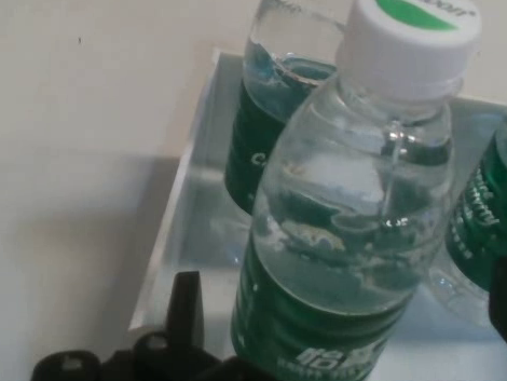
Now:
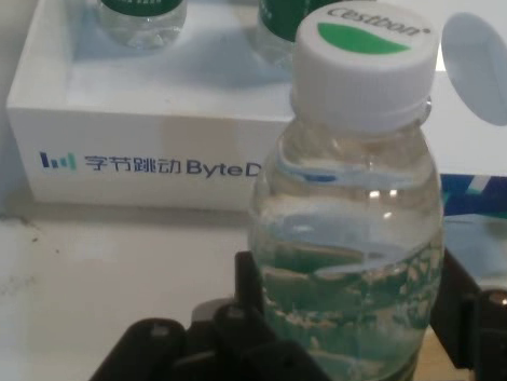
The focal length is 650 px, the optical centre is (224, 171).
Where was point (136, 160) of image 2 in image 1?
out of view
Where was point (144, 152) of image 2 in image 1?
out of view
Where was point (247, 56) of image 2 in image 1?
hidden
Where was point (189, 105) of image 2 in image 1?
hidden
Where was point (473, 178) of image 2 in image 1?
out of view
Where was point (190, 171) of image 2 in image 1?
out of view
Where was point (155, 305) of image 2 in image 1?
out of view
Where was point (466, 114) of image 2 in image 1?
out of view
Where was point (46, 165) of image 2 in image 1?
out of view
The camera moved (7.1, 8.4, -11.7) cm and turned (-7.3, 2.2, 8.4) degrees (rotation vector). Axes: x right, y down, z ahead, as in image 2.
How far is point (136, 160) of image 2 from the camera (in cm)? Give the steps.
In image 1: out of view, so can't triangulate
Depth by eye: about 34.2 cm
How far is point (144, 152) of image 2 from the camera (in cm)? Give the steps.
In image 1: out of view, so can't triangulate
Depth by eye: about 33.7 cm
